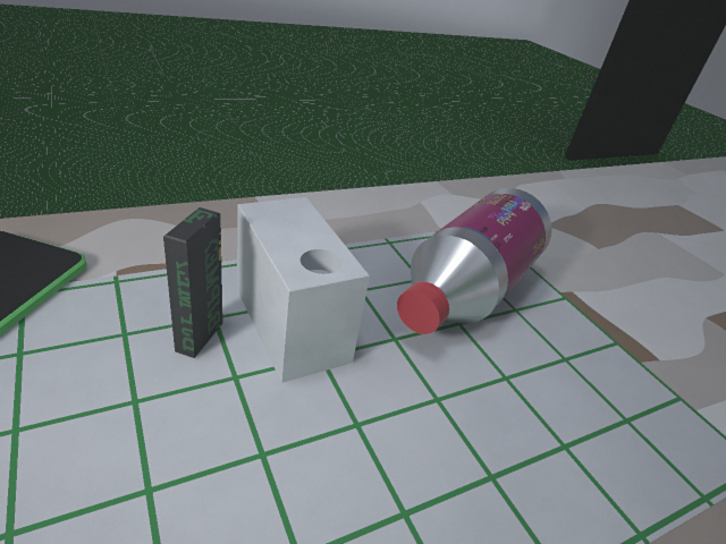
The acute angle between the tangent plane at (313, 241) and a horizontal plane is 0°.
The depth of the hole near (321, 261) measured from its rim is 14 mm.
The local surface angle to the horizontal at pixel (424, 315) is 90°.
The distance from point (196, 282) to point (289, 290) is 56 mm.
